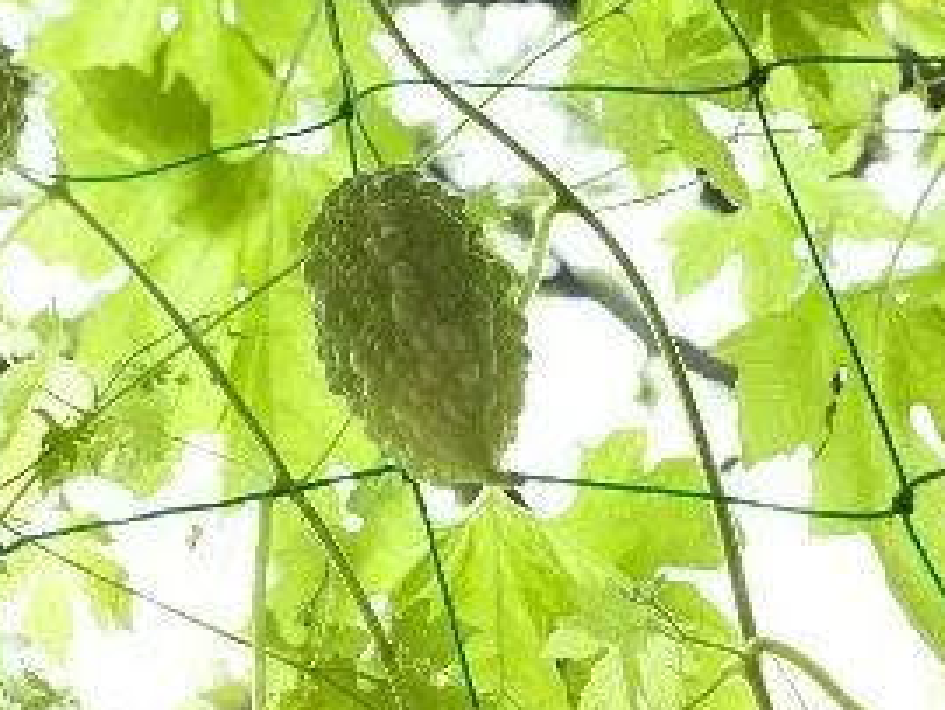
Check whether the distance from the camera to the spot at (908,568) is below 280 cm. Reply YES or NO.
YES
